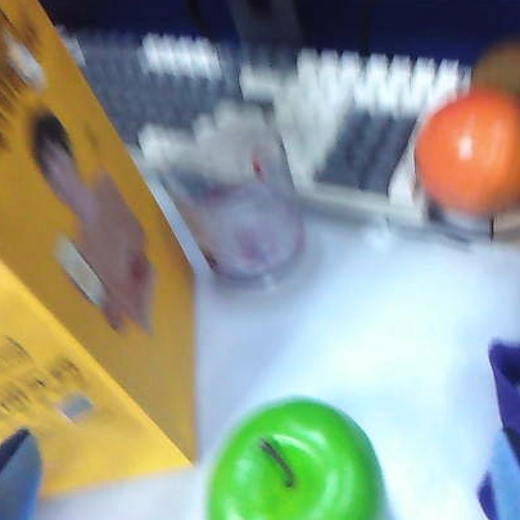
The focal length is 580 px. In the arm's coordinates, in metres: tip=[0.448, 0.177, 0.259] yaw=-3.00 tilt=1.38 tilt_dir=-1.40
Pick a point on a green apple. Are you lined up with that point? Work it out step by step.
Green apple: pixel (301, 461)
Going straight down, the gripper lands: below the image
Gap right in the image ≈ -0.027 m
Gap up in the image ≈ 0.066 m
Image right, in the arm's axes = (cos(yaw), sin(yaw)) = (cos(-3.00), sin(-3.00)) = (-0.990, -0.141)
Image up, in the arm's axes = (-sin(yaw), cos(yaw)) = (0.141, -0.990)
Move = gap right · image right + gap up · image up = -0.027 · (-0.990, -0.141) + 0.066 · (0.141, -0.990) = (0.036, -0.062) m
Target = tip + move = (0.448, 0.177) + (0.036, -0.062) = (0.484, 0.115) m
Length of the move = √(0.036² + (-0.062)²) = 0.072 m
Lined up (within 0.02 m)? 0.072 ≥ 0.02, so no
